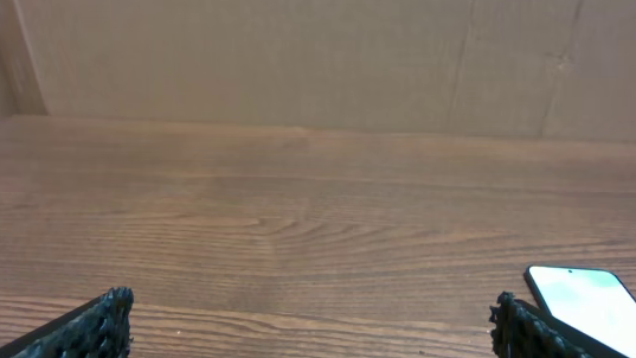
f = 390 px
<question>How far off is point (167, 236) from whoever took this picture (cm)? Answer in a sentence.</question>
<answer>The distance between the camera and point (167, 236) comes out to 37.5 centimetres.</answer>
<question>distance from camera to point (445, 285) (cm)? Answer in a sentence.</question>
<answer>The picture puts point (445, 285) at a depth of 32.6 centimetres.</answer>
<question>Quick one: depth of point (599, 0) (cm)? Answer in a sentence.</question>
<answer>Relative to the camera, point (599, 0) sits at a depth of 50.6 centimetres.</answer>
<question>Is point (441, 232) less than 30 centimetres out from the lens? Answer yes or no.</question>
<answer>no</answer>
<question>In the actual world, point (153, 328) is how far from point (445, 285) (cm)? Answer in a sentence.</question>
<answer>The vector from point (153, 328) to point (445, 285) has a length of 23.5 centimetres.</answer>
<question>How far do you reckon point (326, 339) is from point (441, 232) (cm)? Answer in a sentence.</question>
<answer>Measured point to point, point (326, 339) and point (441, 232) are 17.0 centimetres apart.</answer>
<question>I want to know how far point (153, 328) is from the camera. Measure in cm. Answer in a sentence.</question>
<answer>From the viewpoint of this photo, point (153, 328) is 28.4 centimetres away.</answer>
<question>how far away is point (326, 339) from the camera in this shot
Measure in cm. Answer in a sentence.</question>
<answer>The range from the camera to point (326, 339) is 27.9 centimetres.</answer>
